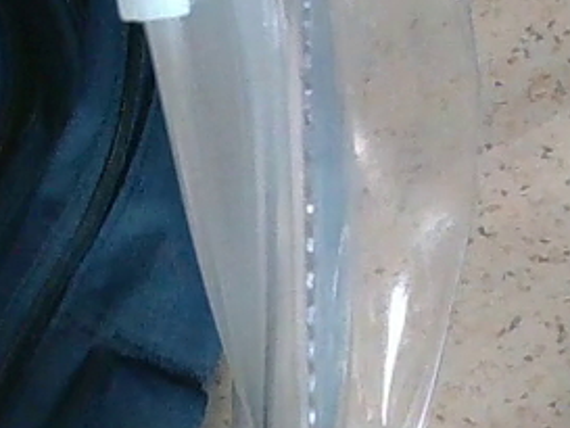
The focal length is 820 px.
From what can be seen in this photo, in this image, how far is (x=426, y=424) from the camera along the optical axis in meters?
0.24

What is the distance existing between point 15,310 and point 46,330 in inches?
0.43

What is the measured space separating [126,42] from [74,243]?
0.194 feet

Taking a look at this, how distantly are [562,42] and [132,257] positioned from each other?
13.6 centimetres

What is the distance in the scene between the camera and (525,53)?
23.1 cm

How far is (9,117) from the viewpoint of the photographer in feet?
0.80

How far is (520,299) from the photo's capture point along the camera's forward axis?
22.7 cm

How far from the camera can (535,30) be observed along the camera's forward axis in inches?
9.05

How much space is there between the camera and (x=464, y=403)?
0.762 ft

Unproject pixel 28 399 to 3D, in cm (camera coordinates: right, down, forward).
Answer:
(-7.7, 5.6, 24.4)

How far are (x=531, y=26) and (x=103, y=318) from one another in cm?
14.9

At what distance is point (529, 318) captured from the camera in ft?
0.74

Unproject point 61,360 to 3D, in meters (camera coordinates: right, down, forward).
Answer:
(-0.066, 0.044, 0.242)

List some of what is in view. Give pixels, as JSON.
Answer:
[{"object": "sleeve", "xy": [310, 157]}]

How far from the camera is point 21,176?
0.815 feet
